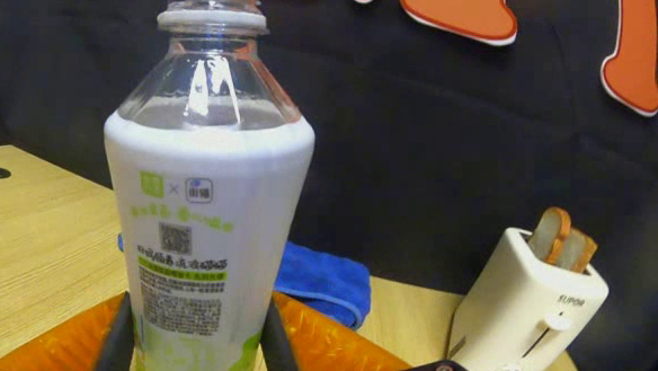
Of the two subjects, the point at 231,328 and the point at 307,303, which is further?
the point at 307,303

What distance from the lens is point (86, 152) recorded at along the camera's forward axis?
0.471m

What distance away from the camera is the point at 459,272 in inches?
18.44

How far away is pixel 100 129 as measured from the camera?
17.93 inches

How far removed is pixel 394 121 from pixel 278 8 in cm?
19.7

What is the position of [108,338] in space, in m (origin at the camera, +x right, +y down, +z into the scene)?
(-0.069, 0.064, 0.097)

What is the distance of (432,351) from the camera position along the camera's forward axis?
35.8 cm

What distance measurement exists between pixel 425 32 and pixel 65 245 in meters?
0.486

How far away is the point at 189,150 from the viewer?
74 millimetres

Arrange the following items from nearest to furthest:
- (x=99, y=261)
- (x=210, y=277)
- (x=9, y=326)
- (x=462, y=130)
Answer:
(x=210, y=277) < (x=9, y=326) < (x=99, y=261) < (x=462, y=130)

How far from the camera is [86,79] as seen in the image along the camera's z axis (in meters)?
0.425

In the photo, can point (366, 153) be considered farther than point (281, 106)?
Yes

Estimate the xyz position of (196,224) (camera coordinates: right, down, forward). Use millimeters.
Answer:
(-32, 11, 82)

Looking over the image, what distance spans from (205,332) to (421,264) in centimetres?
40.7

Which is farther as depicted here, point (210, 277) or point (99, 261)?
point (99, 261)

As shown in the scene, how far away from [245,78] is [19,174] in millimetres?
560

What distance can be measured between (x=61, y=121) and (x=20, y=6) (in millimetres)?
260

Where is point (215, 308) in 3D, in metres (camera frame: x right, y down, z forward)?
(-0.031, 0.042, 0.098)

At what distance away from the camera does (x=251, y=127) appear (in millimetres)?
83

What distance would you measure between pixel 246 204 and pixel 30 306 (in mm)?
277

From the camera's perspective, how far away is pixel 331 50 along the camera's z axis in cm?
38.0

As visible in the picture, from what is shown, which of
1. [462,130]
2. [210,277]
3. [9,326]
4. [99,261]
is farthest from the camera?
[462,130]

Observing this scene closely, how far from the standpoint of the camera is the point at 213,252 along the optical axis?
88mm
